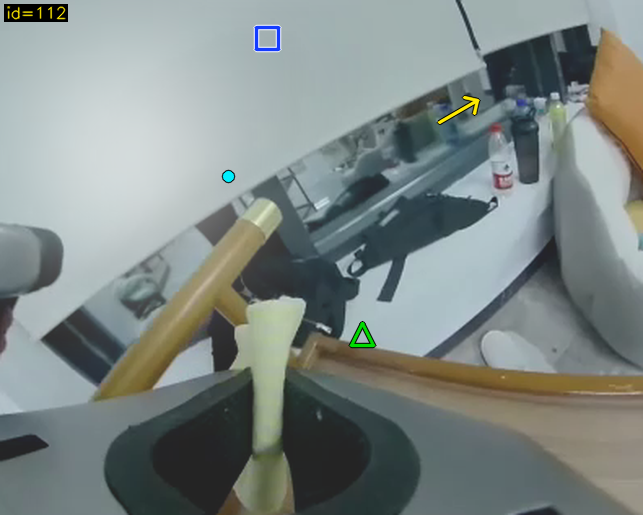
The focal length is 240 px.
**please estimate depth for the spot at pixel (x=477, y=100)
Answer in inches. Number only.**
55.1

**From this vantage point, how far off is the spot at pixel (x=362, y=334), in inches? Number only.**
22.5

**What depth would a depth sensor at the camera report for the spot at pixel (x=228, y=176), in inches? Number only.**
19.8

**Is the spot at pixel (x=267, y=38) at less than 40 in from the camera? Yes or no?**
yes

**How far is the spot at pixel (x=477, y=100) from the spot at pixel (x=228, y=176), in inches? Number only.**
70.1

